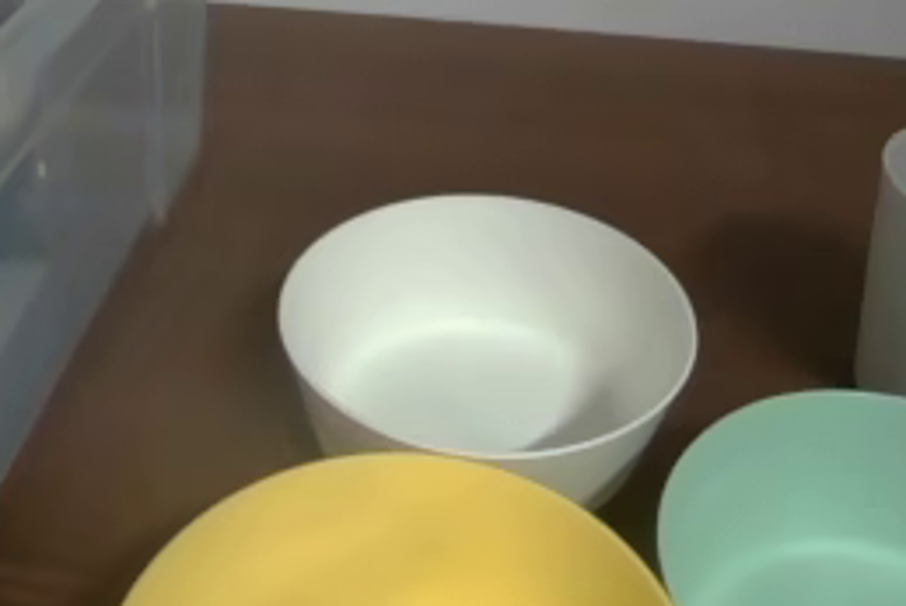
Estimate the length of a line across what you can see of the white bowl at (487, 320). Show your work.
True size ≈ 11.7 cm
Edge pixels: (281, 298), (686, 377)
Apparent size = sqrt((686 - 281)^2 + (377 - 298)^2) = 413 px
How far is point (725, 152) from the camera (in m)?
0.511
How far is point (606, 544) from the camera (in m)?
0.253
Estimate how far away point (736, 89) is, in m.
0.569
